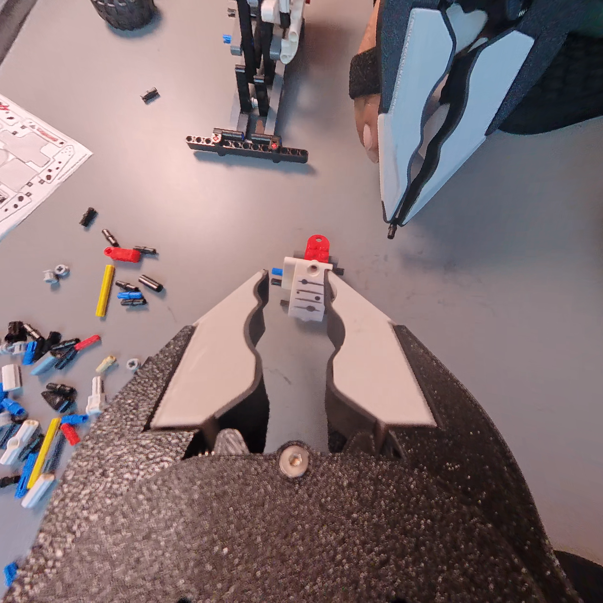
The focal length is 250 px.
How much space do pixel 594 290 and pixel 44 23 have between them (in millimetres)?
560

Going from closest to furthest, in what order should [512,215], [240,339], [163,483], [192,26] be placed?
[163,483]
[240,339]
[512,215]
[192,26]

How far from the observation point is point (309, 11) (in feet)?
0.87

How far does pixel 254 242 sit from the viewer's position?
0.661ft

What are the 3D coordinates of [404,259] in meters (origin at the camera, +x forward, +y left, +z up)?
(0.199, -0.081, 0.033)

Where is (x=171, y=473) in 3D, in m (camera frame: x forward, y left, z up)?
(0.050, 0.026, -0.034)

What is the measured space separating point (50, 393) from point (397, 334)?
0.22 m

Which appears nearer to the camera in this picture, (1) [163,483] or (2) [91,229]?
(1) [163,483]

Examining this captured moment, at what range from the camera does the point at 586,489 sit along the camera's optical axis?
0.16m

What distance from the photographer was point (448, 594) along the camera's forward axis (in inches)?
1.47

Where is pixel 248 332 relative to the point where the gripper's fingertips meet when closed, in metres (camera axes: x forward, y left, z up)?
(-0.058, 0.020, -0.026)

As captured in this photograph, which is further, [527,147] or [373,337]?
[527,147]

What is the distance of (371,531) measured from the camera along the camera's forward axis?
0.141ft

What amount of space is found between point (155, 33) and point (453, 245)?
1.161 ft

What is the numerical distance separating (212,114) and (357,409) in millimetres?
276

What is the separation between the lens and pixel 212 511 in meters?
0.04

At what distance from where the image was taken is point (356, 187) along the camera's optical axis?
215mm

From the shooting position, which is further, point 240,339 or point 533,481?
point 533,481

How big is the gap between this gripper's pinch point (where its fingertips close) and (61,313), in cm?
18.1

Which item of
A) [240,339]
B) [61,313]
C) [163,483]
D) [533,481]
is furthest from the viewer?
[61,313]

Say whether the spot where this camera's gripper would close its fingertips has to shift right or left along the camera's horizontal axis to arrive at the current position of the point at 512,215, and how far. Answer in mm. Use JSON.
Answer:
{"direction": "right", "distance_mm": 174}

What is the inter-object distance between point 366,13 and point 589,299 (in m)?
0.34

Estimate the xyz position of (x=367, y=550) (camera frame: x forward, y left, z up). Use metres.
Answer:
(0.041, -0.011, -0.040)

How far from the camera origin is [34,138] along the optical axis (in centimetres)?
22.0

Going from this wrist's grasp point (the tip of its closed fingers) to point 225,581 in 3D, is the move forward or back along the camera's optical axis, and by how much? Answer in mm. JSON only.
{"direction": "back", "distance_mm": 115}

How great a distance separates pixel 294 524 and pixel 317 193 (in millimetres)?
213

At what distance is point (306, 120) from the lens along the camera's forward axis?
0.23 m
